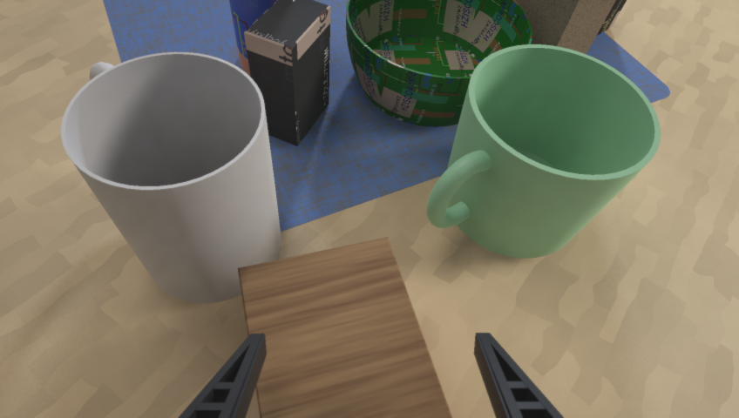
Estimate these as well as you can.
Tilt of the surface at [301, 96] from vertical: 0°
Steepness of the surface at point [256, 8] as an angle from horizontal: 90°
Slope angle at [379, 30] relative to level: 69°
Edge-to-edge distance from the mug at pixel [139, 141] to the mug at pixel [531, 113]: 7.3 cm
